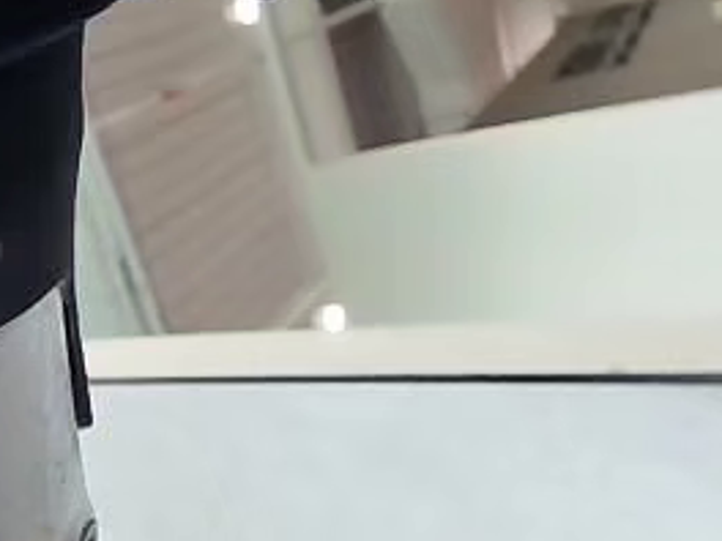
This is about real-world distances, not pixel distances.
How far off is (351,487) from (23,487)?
74.4cm

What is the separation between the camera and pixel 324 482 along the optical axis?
31.54 inches

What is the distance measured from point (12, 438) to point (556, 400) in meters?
0.648

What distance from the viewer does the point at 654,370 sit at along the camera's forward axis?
65.1 cm

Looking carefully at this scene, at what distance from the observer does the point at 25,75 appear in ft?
0.184

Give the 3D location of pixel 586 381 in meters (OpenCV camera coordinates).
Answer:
(0.160, 0.077, 0.673)

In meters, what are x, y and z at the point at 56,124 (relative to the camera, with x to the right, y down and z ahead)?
(-0.024, -0.012, 0.062)

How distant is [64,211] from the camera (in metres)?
0.067

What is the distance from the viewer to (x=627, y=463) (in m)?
0.688

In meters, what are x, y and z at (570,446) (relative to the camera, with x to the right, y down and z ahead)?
(0.152, 0.130, 0.700)

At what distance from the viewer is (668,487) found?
686 mm

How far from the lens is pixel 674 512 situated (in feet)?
2.275

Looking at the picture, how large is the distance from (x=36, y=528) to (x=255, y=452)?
761mm

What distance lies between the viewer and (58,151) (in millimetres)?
63

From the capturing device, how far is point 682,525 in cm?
69.5

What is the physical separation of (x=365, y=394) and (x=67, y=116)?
2.273 feet

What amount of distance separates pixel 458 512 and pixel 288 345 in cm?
20.4
